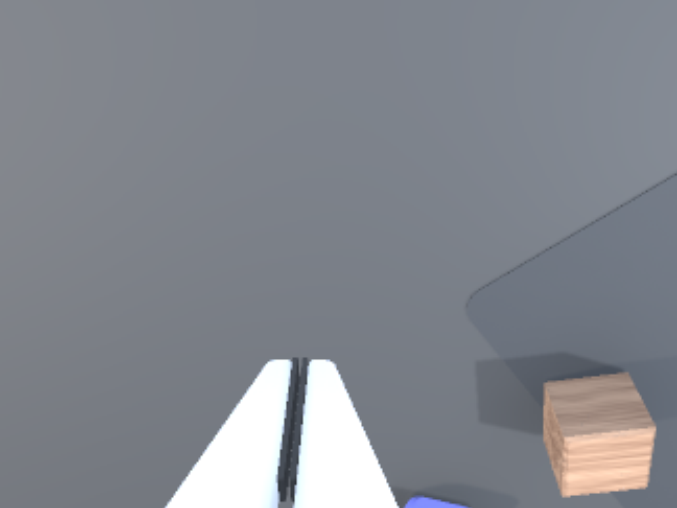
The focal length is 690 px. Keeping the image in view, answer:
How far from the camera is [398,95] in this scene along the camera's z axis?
0.212 meters

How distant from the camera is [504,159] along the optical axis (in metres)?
0.222

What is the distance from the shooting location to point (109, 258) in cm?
24.2

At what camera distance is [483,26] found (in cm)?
20.1

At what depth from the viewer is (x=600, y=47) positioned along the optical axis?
8.04 inches

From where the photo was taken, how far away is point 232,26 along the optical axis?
20.2cm

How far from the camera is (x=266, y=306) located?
0.252 metres
